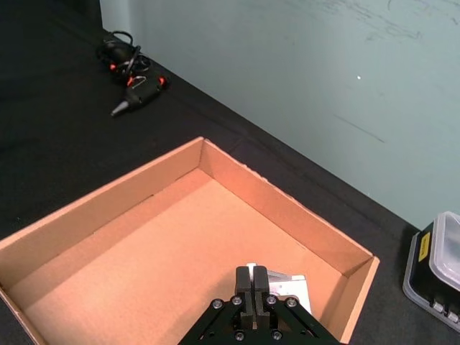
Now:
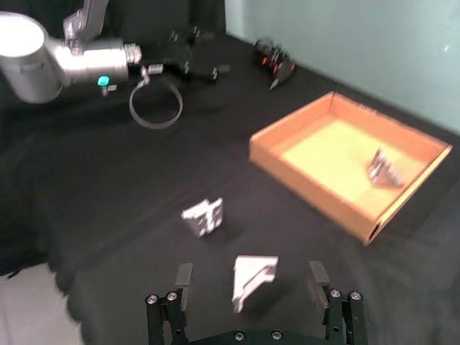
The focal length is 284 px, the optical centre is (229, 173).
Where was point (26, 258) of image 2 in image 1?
out of view
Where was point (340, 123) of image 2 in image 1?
[215, 187]
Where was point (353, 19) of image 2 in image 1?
[256, 28]
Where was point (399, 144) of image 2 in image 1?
[303, 233]
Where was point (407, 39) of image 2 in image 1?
[315, 61]
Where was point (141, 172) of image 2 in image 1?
out of view
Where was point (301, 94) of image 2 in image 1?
[165, 127]
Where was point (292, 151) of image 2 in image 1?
[110, 256]
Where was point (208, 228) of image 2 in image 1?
out of view
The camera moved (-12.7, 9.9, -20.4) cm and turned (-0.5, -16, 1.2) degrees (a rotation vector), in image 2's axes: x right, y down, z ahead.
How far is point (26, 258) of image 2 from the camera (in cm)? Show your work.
Same point in image 1: out of view, so can't triangulate
Depth by eye ≈ 105.1 cm
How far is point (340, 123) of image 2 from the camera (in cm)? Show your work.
Same point in image 1: (215, 187)
Lens distortion: small
With the camera's turn undone = (215, 187) rotated by (0.5, 16, -1.2) degrees = (296, 184)
Disparity in y = 184 - 123 = 61 px
Pixels from centre = 184 - 173 = 11 px
Depth = (focal length × move down - pixels from centre × move ahead) / disparity = (284 × 9.9 - 11 × (-20.4)) / 61 = (2811.6 - (-224.4)) / 61 = 3036 / 61 = 49.8 cm
